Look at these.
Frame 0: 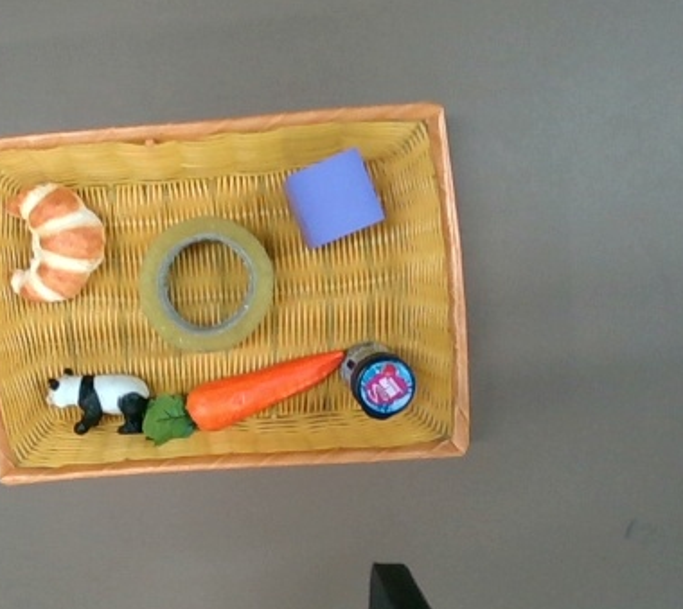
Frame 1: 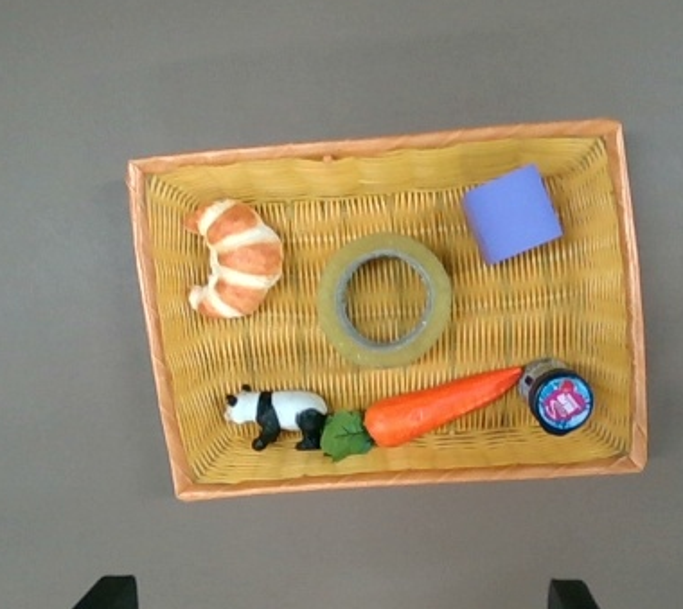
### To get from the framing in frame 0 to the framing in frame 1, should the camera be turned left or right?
left

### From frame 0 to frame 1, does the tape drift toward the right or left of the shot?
right

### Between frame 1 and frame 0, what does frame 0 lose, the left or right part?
left

